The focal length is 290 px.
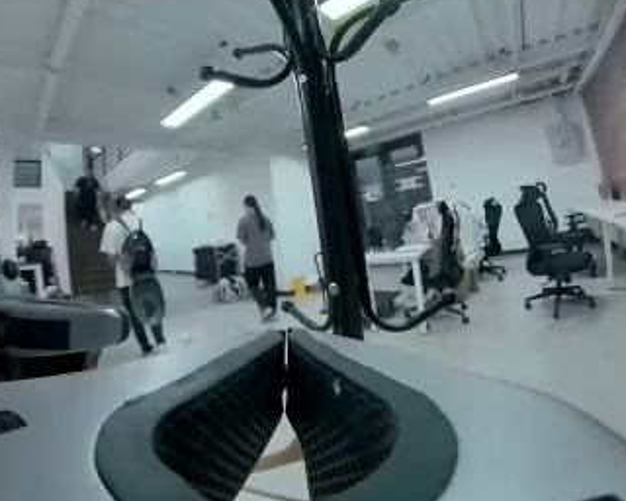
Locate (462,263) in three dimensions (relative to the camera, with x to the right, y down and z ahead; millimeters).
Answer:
(1547, 170, 2967)

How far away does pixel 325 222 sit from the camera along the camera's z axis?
1.111 ft

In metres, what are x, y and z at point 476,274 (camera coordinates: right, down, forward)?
(2.089, 0.368, 3.643)

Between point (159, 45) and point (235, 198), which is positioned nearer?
point (159, 45)

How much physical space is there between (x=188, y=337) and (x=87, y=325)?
371.1 centimetres

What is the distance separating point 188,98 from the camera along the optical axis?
238.3 centimetres

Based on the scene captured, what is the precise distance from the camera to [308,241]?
496.9 centimetres

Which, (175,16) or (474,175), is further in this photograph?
(474,175)

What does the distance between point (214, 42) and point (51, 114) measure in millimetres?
2434

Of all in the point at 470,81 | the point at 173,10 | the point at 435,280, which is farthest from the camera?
the point at 470,81

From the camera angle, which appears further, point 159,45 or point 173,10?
point 159,45

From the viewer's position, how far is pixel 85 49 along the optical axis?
68.08 inches

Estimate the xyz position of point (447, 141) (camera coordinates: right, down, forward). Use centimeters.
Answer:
(245.7, -186.3, 486.9)

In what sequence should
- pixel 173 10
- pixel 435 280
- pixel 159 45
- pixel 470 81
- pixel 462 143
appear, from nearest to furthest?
pixel 173 10
pixel 159 45
pixel 435 280
pixel 470 81
pixel 462 143

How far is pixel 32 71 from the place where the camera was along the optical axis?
5.434ft

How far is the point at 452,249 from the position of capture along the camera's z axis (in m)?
2.85

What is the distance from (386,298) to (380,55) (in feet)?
9.24

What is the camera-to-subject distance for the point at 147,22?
65.30 inches

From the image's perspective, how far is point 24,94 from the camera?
2.06m

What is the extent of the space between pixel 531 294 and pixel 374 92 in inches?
133.41

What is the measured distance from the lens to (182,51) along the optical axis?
2158 mm

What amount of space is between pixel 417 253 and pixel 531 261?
1.14 m

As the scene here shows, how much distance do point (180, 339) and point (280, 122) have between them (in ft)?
11.45
